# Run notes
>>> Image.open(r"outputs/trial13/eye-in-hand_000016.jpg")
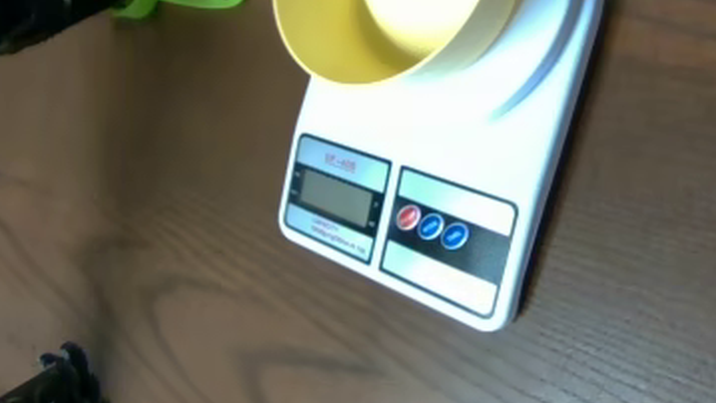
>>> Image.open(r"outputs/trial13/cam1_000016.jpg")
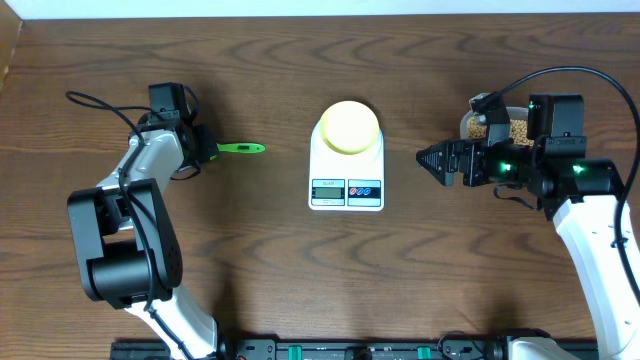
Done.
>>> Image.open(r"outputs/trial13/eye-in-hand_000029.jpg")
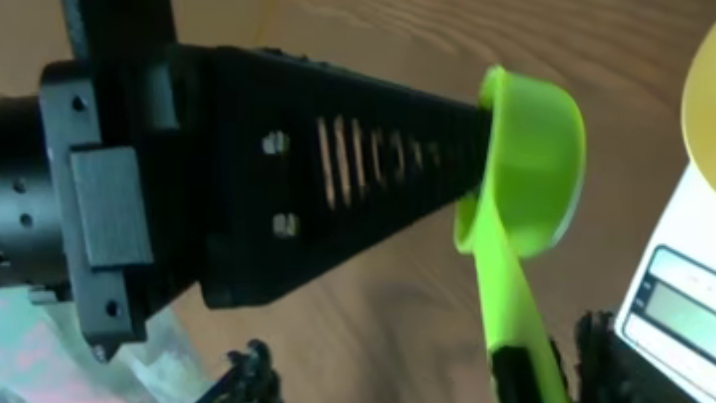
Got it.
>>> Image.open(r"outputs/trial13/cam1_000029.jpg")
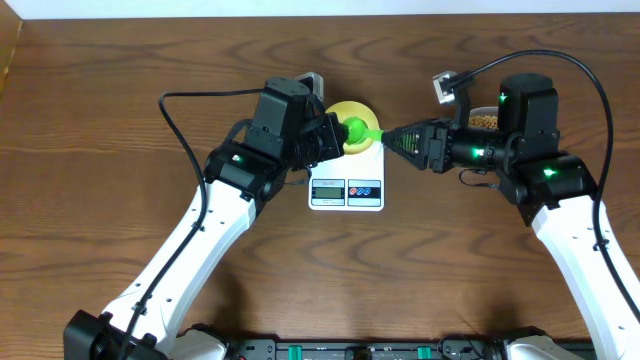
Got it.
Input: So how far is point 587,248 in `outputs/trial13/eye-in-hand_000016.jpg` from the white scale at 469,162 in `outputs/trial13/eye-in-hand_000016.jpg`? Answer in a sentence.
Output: A straight line from point 587,248 in `outputs/trial13/eye-in-hand_000016.jpg` to the white scale at 469,162 in `outputs/trial13/eye-in-hand_000016.jpg` would be 6.5 cm long.
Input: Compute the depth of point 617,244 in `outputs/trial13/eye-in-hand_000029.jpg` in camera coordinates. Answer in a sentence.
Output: The depth of point 617,244 in `outputs/trial13/eye-in-hand_000029.jpg` is 38.1 cm.
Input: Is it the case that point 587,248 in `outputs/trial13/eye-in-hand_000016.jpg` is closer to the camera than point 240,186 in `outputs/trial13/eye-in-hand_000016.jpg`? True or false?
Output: true
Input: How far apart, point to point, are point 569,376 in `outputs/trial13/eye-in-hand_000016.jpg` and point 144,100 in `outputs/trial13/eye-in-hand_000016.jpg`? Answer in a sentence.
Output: A straight line from point 569,376 in `outputs/trial13/eye-in-hand_000016.jpg` to point 144,100 in `outputs/trial13/eye-in-hand_000016.jpg` would be 37.4 cm long.
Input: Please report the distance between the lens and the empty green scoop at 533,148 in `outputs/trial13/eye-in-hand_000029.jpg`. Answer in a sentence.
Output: Relative to the camera, the empty green scoop at 533,148 in `outputs/trial13/eye-in-hand_000029.jpg` sits at a depth of 14.0 cm.
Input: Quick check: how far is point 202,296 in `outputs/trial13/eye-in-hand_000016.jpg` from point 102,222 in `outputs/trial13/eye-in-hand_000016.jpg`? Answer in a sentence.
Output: From point 202,296 in `outputs/trial13/eye-in-hand_000016.jpg` to point 102,222 in `outputs/trial13/eye-in-hand_000016.jpg` it is 13.5 cm.
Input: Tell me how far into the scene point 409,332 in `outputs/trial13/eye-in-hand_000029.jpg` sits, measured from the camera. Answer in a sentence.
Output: Judging by eye, point 409,332 in `outputs/trial13/eye-in-hand_000029.jpg` is 51.4 cm from the camera.
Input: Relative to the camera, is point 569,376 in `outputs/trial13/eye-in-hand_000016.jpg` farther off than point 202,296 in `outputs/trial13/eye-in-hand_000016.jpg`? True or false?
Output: false
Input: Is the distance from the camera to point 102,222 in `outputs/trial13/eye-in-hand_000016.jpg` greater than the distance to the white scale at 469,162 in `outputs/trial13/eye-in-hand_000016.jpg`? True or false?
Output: true
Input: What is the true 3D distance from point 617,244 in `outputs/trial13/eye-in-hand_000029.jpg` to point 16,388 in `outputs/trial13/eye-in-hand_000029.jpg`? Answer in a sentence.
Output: The vector from point 617,244 in `outputs/trial13/eye-in-hand_000029.jpg` to point 16,388 in `outputs/trial13/eye-in-hand_000029.jpg` has a length of 92.7 cm.
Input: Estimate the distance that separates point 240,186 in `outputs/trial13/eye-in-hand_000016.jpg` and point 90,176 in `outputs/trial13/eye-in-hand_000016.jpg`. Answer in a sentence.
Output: Measured in 3D, the distance from point 240,186 in `outputs/trial13/eye-in-hand_000016.jpg` to point 90,176 in `outputs/trial13/eye-in-hand_000016.jpg` is 18.0 cm.
